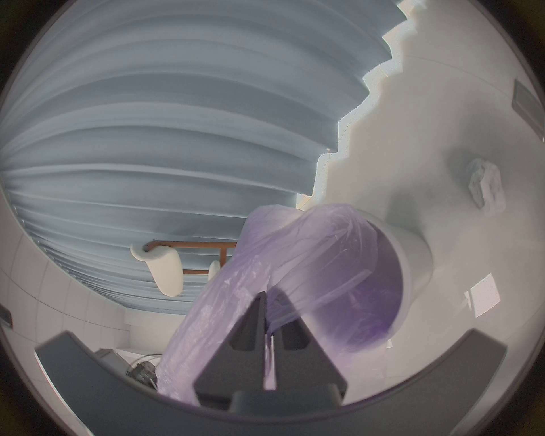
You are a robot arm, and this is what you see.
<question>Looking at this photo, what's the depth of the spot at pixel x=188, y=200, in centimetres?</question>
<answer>56.8</answer>
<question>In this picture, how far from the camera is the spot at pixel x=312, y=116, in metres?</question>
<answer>0.434</answer>
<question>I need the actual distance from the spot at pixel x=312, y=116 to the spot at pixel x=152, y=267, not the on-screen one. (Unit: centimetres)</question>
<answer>99.9</answer>
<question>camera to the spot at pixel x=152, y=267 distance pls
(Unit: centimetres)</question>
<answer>61.6</answer>
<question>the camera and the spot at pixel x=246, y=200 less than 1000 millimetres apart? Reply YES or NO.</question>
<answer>YES</answer>
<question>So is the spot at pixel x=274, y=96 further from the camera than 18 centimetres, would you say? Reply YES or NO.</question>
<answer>YES</answer>
